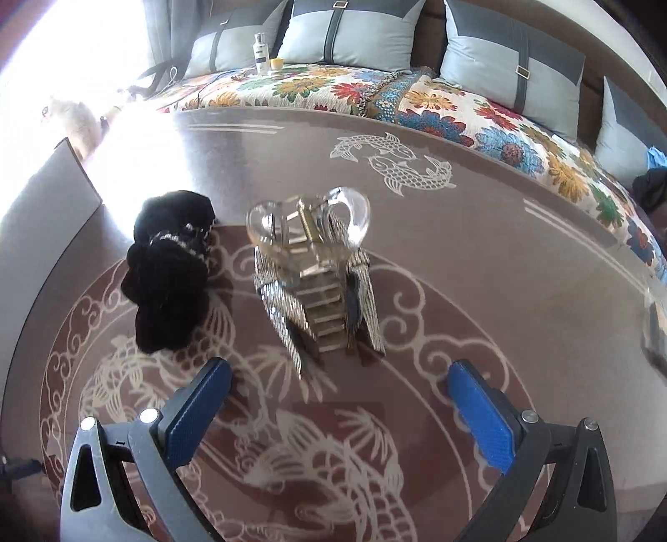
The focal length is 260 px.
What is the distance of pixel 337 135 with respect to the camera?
0.720ft

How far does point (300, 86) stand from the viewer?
0.514m

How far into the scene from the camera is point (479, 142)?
40.3 centimetres

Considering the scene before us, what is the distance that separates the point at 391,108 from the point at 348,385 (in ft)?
1.811

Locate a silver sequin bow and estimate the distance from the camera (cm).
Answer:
(288, 316), 9.6 cm

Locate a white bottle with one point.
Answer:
[261, 53]

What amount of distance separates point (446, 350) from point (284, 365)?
0.254 feet

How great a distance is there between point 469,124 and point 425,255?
1.600 feet

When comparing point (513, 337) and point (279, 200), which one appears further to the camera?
point (279, 200)

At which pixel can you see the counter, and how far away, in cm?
[479,233], 15.5 cm

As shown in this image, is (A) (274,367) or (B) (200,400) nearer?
(B) (200,400)

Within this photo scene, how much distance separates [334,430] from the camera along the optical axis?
97 millimetres

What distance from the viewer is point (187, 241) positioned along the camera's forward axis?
0.112m

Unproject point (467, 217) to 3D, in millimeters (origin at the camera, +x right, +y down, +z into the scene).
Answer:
(92, -49, 162)

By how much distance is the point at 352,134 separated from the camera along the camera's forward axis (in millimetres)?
221

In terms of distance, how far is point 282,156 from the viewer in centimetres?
19.9

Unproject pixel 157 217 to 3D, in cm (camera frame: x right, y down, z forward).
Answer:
(-10.0, -3.8, 11.3)

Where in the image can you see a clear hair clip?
(310,246)

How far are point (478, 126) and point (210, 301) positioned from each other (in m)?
0.594

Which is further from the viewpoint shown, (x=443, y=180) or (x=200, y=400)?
(x=443, y=180)

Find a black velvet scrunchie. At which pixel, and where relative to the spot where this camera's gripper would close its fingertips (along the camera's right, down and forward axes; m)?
(168, 271), offset (-0.076, -0.043, -0.034)

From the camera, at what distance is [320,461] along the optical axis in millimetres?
89
